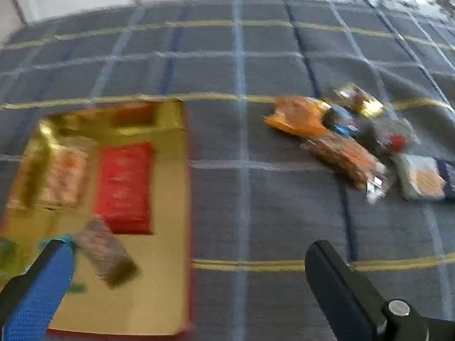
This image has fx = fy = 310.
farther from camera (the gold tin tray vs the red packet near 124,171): The red packet.
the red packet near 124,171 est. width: 2.1 in.
